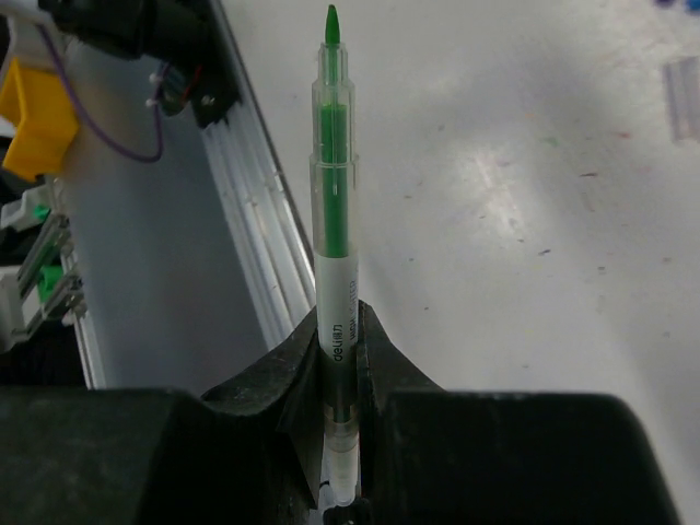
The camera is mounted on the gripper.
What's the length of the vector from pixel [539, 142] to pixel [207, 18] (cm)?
39.8 cm.
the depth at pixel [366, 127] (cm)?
35.4 cm.
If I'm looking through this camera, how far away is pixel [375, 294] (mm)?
353 mm.
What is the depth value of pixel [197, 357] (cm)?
51.7 cm.
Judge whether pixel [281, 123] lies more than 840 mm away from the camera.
No.
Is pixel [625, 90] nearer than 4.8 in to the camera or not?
No.
